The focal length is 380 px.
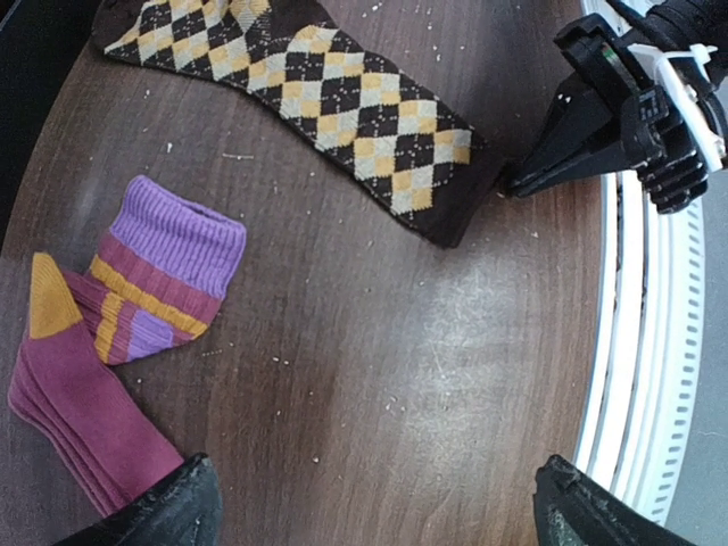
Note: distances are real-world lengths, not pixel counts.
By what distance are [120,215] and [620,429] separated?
0.350m

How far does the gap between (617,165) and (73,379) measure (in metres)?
0.309

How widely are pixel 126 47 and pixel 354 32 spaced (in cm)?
15.8

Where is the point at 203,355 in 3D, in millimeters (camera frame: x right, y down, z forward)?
(-90, 37, 186)

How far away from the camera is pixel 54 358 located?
151 millimetres

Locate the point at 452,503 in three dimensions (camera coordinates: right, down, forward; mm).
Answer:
(46, 129, 198)

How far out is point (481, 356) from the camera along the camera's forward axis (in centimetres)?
21.0

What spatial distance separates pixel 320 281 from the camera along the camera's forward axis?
0.200 meters

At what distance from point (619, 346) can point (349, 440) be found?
19.1 centimetres

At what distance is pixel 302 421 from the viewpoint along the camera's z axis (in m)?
0.191

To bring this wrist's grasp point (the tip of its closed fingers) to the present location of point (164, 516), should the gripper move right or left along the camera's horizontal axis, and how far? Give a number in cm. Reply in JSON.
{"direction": "left", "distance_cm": 4.8}

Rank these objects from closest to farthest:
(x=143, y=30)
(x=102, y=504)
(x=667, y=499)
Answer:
(x=102, y=504) → (x=143, y=30) → (x=667, y=499)

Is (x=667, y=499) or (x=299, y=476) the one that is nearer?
(x=299, y=476)

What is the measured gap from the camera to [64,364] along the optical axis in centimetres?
15.4

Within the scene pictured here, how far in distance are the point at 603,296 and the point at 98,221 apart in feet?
1.062

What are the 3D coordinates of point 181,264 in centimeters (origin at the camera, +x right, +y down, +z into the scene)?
(-10.0, -1.1, 18.3)

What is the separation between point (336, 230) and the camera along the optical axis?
0.204 m

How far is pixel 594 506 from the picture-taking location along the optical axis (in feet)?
0.212

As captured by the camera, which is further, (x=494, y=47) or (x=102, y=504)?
(x=494, y=47)

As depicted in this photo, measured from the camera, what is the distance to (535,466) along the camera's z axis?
209mm

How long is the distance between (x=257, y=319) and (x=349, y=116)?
0.125m

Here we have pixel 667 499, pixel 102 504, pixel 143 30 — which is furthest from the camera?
pixel 667 499

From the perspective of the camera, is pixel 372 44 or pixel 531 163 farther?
pixel 372 44

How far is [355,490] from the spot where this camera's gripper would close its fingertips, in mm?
116

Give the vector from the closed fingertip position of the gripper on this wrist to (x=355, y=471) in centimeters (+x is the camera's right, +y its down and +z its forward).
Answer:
(-1.1, 4.9, 9.9)

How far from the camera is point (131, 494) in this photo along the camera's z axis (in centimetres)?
16.1

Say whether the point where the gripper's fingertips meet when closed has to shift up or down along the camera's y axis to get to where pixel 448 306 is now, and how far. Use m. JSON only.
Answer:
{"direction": "up", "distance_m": 0.041}
